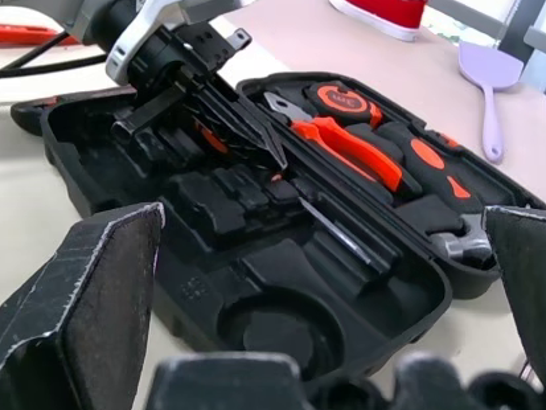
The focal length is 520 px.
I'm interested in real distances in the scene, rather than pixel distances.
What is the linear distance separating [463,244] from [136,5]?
0.773 feet

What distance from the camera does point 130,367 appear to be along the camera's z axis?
0.08 metres

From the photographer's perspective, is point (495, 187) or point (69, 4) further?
point (495, 187)

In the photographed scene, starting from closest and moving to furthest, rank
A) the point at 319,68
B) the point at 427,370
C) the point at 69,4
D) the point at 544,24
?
the point at 427,370 → the point at 69,4 → the point at 319,68 → the point at 544,24

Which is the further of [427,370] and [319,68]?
[319,68]

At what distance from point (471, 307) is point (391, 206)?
0.07 metres

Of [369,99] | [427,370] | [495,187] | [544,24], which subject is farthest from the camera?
[544,24]

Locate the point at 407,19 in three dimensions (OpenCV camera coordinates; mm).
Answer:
(194, -267, 742)

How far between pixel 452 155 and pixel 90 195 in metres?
0.27

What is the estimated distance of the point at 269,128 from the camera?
342mm

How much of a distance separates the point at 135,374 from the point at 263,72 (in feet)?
1.55

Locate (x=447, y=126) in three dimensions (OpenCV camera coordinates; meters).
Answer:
(0.173, -0.078, 0.510)

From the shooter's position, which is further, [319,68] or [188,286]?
[319,68]

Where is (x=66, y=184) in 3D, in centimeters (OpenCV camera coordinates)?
(-11.4, -1.1, 29.3)

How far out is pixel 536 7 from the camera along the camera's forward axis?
0.80 m

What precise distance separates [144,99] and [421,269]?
0.636 ft

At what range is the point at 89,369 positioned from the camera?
0.210 feet

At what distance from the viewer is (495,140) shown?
0.50m

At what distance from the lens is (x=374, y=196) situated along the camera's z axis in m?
0.32

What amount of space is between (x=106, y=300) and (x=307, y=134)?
313 millimetres

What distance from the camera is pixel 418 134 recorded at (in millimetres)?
418

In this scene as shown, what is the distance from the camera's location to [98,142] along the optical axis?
0.33 metres

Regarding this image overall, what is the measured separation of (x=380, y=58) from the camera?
637mm
